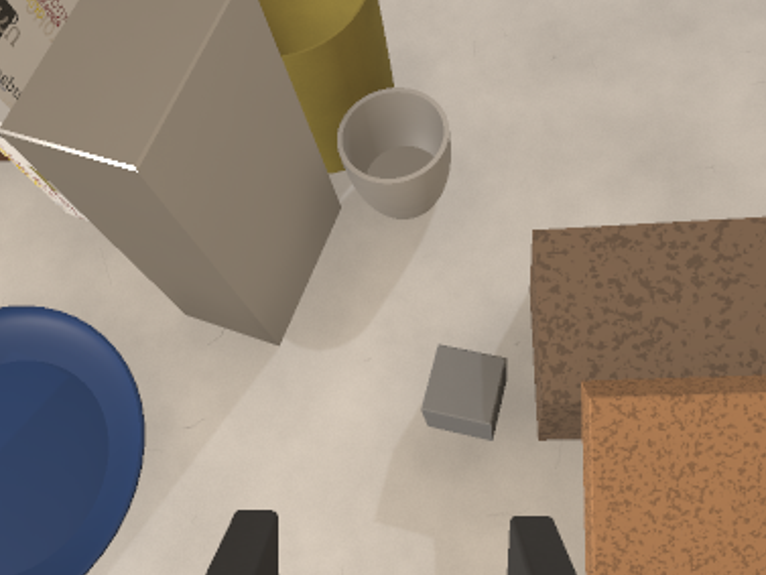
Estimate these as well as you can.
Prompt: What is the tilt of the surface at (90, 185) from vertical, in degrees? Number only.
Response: 0

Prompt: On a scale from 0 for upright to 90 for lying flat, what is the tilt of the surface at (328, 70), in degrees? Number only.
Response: 1

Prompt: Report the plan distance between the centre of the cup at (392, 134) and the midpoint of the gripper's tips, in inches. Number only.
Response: 7

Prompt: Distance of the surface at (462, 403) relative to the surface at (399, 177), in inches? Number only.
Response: 5

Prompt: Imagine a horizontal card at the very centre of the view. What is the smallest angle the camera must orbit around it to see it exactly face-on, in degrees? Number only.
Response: 26

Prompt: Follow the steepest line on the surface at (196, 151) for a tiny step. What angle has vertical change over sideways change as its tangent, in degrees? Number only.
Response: 90

